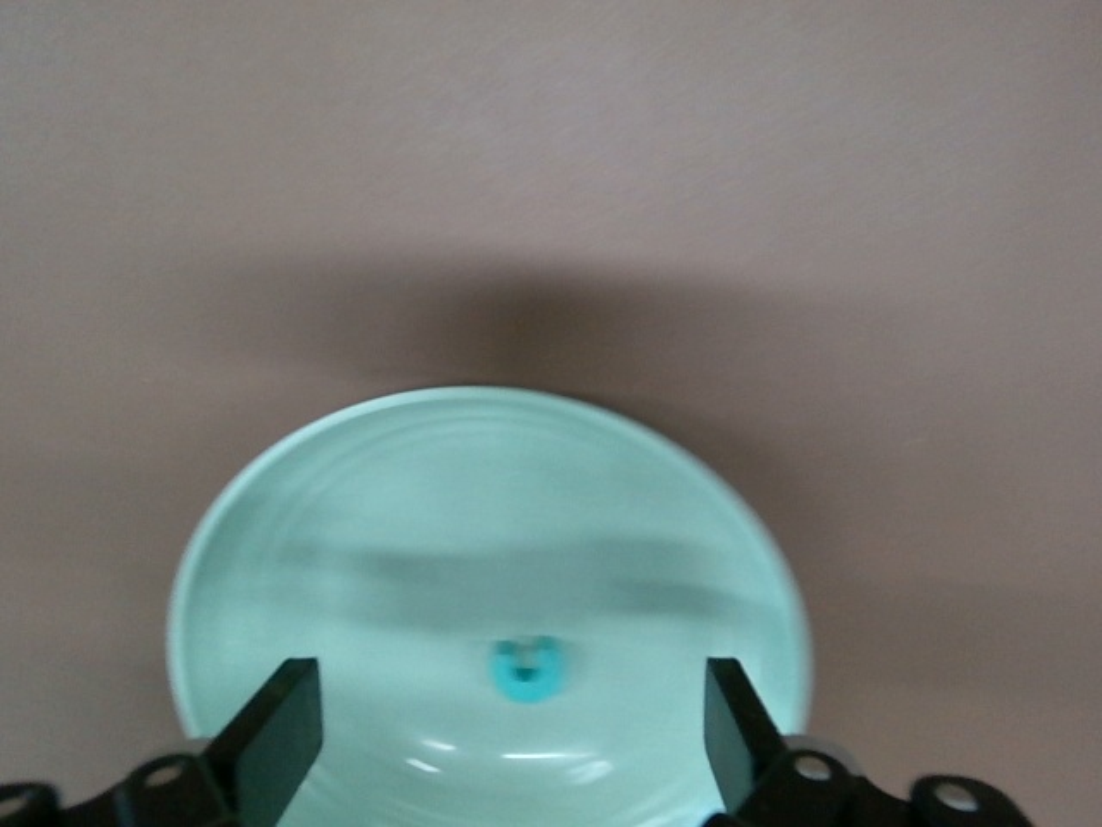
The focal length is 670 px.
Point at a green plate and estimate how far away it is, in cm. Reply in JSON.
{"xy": [510, 572], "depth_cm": 21.8}
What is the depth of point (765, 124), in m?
0.18
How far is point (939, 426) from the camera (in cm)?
20.5
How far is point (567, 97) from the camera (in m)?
0.18
